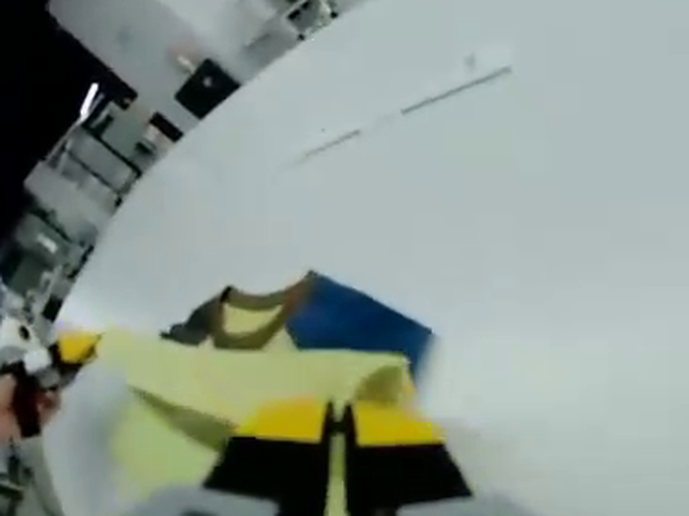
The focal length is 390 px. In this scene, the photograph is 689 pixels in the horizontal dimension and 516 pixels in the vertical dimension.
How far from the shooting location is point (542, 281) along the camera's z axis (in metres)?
0.167

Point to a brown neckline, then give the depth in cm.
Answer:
[250,300], 32.4 cm

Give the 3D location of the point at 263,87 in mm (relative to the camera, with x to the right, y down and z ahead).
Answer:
(-195, -410, 852)

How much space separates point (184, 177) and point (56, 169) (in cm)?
537.9

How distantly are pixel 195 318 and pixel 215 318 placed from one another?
0.140 ft

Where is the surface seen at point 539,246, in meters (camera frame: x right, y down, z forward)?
(0.098, -0.004, 0.178)

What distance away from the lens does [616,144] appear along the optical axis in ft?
0.560

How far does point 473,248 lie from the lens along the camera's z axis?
0.211 meters

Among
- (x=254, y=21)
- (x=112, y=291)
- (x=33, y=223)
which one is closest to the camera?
(x=112, y=291)

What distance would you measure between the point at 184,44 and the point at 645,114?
2976 mm

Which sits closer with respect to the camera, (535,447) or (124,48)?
(535,447)

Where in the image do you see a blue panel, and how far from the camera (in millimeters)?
[359,320], 231 millimeters

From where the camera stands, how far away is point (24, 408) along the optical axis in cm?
30.9

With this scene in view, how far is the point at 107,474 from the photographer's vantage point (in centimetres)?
33.6

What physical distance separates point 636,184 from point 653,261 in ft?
0.151

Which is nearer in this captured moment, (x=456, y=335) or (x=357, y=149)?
(x=456, y=335)

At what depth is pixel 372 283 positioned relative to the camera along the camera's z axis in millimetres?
249

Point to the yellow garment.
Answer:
[223,381]

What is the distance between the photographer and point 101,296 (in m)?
0.810

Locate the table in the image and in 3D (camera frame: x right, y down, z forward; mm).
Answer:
[609,112], at (163, -83, 183)

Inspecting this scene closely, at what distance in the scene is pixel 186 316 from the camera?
15.92 inches
